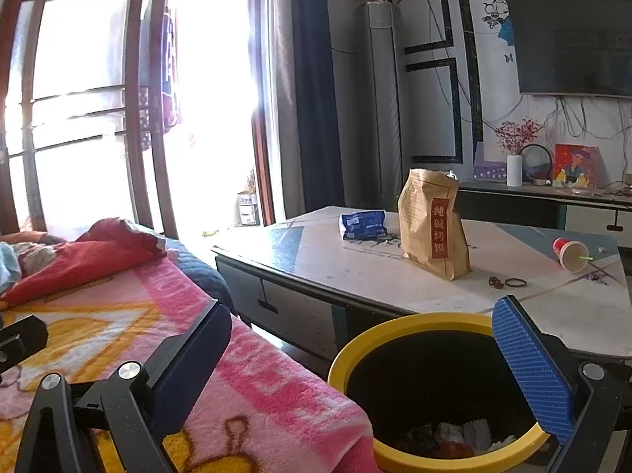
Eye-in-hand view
Sliding the yellow-rimmed bin at (414,371) over to the brown paper bag at (434,244) would move it in the image in this vertical direction: up.
the depth move for the yellow-rimmed bin at (414,371) to reach the blue packet, relative to the camera, is farther
the on-screen vertical direction for getting the blue packet to the yellow-rimmed bin at (414,371) is down
the depth move for the brown paper bag at (434,244) to reach the blue packet, relative to the camera, is farther
